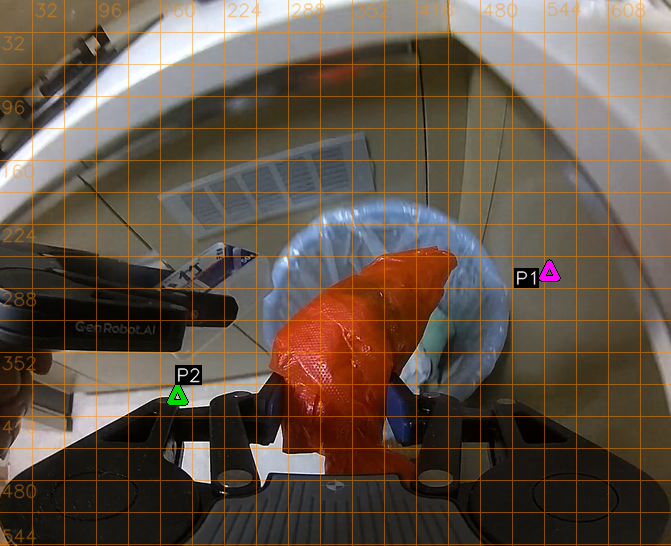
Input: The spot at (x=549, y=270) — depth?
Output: 20.3 centimeters
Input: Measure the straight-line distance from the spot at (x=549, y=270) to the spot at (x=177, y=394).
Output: 106.9 centimeters
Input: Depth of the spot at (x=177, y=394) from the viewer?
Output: 96.0 centimeters
